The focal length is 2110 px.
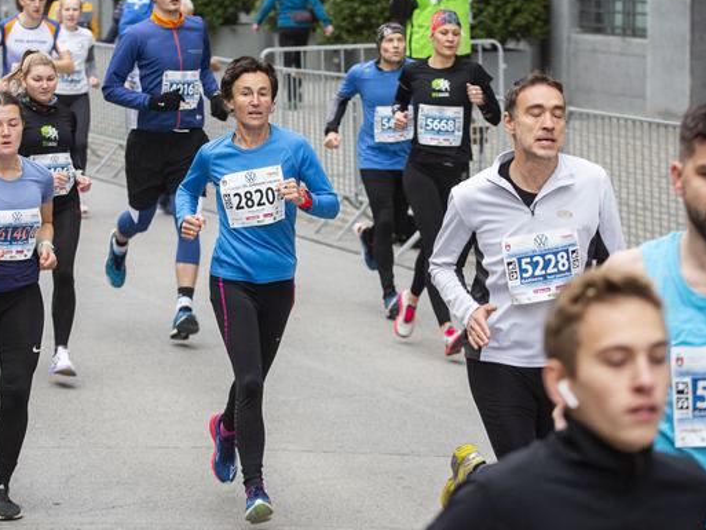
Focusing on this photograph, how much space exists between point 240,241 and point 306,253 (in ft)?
23.9

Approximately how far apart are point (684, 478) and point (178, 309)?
28.5 ft

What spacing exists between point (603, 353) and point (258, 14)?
77.7ft

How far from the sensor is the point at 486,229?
7.10 meters

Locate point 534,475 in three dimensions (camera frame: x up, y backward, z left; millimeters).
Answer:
(-365, -3696, -314)

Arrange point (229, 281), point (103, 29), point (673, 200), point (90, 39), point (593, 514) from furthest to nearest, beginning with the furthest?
point (103, 29) > point (90, 39) > point (673, 200) > point (229, 281) > point (593, 514)

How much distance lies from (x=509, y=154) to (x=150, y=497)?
2485 millimetres

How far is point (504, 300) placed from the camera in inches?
278

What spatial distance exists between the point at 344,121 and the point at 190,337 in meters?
5.09

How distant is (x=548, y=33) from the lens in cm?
2525

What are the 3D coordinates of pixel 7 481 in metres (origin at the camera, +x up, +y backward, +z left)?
(-0.87, -8.43, 1.39)

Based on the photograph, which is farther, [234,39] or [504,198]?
[234,39]

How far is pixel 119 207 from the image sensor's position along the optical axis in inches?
741

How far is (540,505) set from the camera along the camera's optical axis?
12.0ft

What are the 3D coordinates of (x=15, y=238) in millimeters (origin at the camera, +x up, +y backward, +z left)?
(109, -8798, 1416)

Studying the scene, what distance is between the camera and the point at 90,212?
60.3 ft

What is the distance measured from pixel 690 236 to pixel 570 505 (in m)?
1.56

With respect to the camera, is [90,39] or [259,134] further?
[90,39]

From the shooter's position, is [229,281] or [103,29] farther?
[103,29]

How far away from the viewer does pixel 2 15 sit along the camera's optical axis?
136 feet

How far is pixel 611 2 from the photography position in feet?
81.0

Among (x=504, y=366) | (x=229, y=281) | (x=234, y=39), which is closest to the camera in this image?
(x=504, y=366)

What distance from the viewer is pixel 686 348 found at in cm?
509
